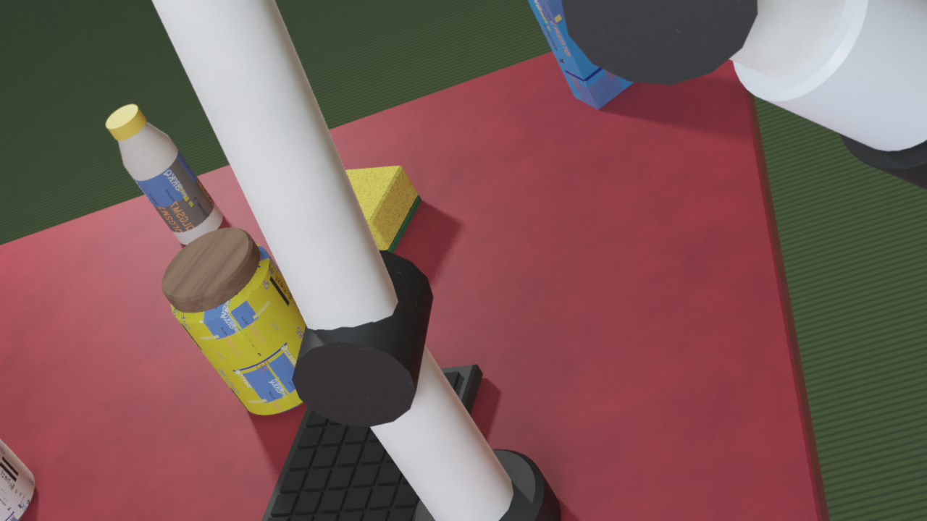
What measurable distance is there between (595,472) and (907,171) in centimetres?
38.8

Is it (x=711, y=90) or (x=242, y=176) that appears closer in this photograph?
(x=242, y=176)

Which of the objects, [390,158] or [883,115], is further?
[390,158]

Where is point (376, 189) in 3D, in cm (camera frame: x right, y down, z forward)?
(-6.7, -5.5, 123.5)

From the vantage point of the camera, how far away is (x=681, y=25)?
54.3 cm

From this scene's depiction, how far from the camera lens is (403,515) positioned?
3.270 ft

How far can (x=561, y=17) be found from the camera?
1.203 m

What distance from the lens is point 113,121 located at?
1.308 metres

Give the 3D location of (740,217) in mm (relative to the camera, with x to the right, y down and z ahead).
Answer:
(190, -30, 1092)

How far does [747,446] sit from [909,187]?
1.408 metres

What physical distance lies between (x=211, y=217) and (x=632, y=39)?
0.859 m

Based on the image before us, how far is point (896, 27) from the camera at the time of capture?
58.9cm

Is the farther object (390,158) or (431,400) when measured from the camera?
(390,158)

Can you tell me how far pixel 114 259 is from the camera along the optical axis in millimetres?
1404

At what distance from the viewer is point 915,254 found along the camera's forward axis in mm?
2153

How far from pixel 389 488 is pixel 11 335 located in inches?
20.03

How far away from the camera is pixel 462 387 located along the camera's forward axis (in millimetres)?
1065
